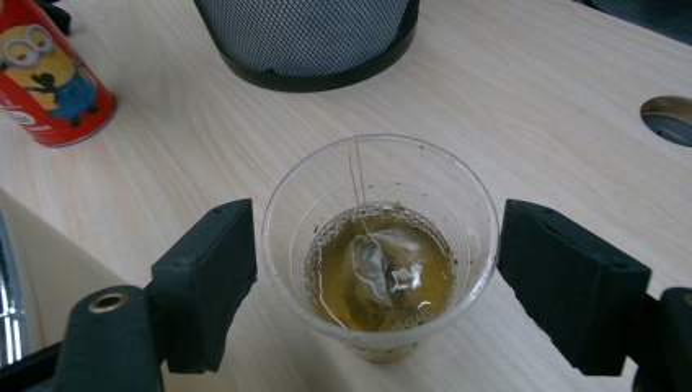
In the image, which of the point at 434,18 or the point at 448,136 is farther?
the point at 434,18

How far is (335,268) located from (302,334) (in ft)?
0.189

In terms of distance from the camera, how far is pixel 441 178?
0.137 metres

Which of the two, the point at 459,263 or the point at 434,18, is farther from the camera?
the point at 434,18

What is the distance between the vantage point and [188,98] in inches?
11.73

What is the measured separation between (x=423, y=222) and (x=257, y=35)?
0.196 metres

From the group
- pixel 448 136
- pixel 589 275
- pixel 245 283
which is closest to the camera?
pixel 589 275

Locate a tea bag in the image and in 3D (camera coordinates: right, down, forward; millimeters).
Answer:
(376, 267), at (12, 29, 142)

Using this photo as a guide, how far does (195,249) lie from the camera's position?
0.237ft

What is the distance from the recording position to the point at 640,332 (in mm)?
64

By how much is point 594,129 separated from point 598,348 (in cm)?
22.4

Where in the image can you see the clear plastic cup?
[379,245]

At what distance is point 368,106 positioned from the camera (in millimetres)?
272

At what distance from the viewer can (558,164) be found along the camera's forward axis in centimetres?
22.7

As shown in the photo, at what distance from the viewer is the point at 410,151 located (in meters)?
0.138

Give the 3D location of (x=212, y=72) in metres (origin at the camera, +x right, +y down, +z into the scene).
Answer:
(-0.118, -0.110, 0.316)

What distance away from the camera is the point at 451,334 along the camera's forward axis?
0.175m

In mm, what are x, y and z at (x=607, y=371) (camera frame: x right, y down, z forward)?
(51, 34, 68)

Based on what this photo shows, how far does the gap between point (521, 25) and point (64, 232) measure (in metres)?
0.394
